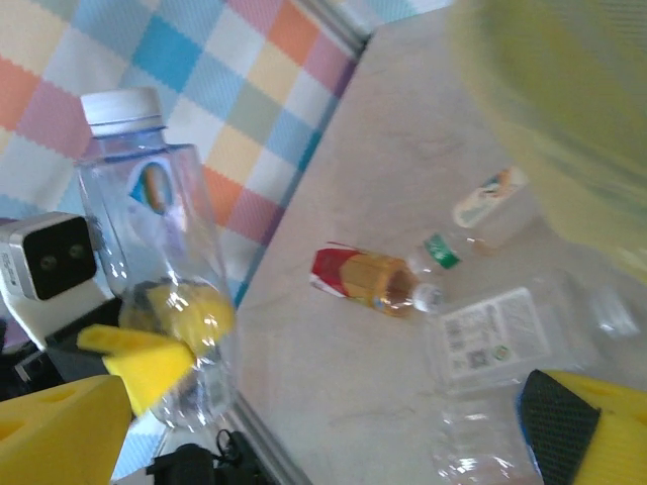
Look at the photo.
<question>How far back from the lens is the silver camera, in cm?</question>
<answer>21.4</answer>
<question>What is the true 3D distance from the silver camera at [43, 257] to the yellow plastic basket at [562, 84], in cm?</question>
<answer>28.0</answer>
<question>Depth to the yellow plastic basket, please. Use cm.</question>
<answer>18.7</answer>
